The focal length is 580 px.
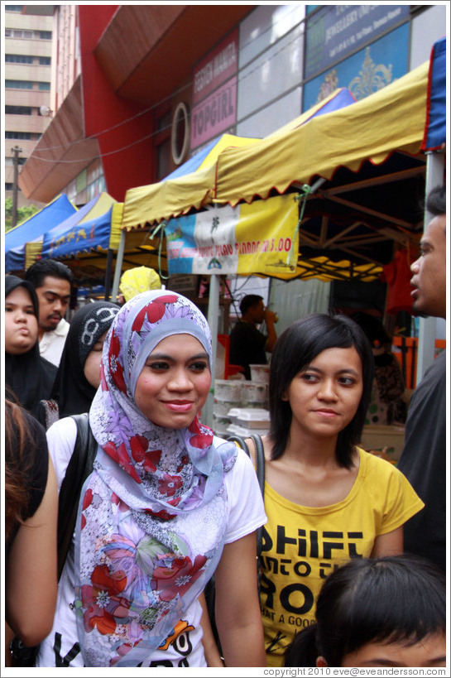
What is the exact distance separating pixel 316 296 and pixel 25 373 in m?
7.26

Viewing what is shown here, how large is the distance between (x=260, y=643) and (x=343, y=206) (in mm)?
4839

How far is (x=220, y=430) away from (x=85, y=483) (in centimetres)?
368

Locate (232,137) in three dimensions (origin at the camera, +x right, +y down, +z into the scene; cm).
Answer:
(8, -220, 636)

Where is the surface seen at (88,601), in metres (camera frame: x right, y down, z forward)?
(-0.31, 0.60, 1.33)

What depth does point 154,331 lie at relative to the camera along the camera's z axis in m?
1.43

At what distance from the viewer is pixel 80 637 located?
1.34 metres

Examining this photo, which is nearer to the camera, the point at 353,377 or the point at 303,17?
the point at 353,377

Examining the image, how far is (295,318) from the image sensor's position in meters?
9.96

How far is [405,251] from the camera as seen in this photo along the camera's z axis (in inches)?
234

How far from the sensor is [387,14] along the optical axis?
7.38 m

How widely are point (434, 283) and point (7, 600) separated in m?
1.49

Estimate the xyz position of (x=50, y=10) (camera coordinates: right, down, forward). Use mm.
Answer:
(-8948, -16836, 29703)

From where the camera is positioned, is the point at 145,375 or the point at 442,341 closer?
the point at 145,375

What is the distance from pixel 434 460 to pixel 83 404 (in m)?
1.34

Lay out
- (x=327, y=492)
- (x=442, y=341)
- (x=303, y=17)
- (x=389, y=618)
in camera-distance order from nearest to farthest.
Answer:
(x=389, y=618), (x=327, y=492), (x=442, y=341), (x=303, y=17)

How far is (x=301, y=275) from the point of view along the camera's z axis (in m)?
8.62

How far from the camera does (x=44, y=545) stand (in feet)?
3.95

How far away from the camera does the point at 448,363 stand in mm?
1351

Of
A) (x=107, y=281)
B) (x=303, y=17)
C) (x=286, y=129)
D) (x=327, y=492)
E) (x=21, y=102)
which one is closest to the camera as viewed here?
(x=327, y=492)

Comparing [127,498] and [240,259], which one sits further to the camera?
[240,259]

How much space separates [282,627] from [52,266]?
2703 millimetres

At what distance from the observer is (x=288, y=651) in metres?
1.54
